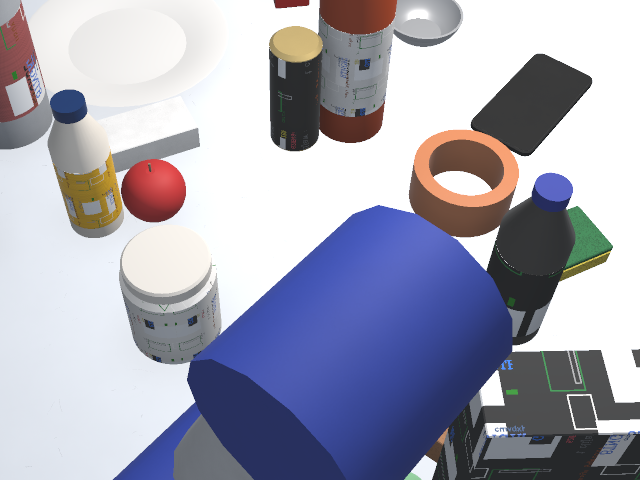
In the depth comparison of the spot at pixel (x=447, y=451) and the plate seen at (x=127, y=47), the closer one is the spot at pixel (x=447, y=451).
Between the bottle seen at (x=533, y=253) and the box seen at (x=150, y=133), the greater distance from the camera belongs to the box.
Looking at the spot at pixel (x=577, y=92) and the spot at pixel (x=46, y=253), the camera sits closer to the spot at pixel (x=46, y=253).
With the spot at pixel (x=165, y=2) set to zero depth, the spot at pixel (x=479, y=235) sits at -201 millimetres.
